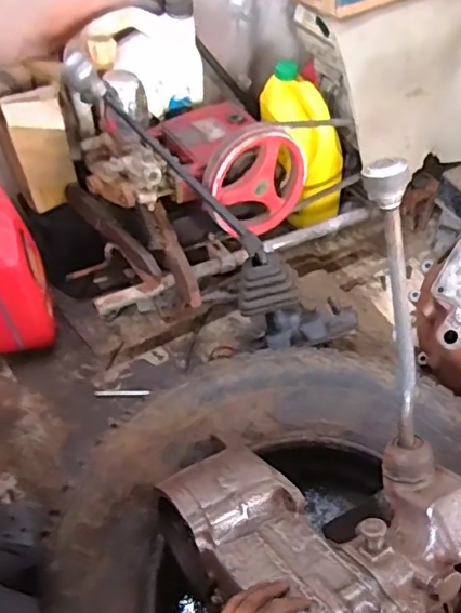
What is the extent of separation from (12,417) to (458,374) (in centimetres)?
77.7

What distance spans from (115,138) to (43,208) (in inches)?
9.22

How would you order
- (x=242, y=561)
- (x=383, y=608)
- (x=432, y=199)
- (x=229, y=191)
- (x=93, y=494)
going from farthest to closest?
(x=432, y=199)
(x=229, y=191)
(x=93, y=494)
(x=242, y=561)
(x=383, y=608)

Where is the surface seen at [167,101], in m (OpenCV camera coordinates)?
(-0.104, -0.352, 1.168)

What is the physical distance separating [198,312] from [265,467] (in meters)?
0.524

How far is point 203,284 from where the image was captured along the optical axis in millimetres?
1247

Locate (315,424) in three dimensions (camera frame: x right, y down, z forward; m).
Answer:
(0.130, 0.182, 0.895)

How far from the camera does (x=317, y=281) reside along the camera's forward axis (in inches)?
49.46

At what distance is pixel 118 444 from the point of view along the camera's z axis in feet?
2.685

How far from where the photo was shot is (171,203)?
110.1 centimetres

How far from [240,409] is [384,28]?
0.679 meters

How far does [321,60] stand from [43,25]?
0.474 m

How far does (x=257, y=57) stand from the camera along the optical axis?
1316 millimetres

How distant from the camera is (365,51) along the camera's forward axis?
1.046 meters

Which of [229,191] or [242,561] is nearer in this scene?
[242,561]

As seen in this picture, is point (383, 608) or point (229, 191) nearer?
point (383, 608)

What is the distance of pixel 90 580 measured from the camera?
2.280 ft

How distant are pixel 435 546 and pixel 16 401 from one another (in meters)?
0.751

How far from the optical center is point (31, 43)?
1096mm

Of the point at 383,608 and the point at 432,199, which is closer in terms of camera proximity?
the point at 383,608

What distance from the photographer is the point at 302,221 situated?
1.253m

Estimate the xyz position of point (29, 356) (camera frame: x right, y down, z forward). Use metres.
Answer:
(-0.357, 0.099, 1.139)

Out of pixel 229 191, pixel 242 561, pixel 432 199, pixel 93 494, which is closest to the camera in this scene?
pixel 242 561
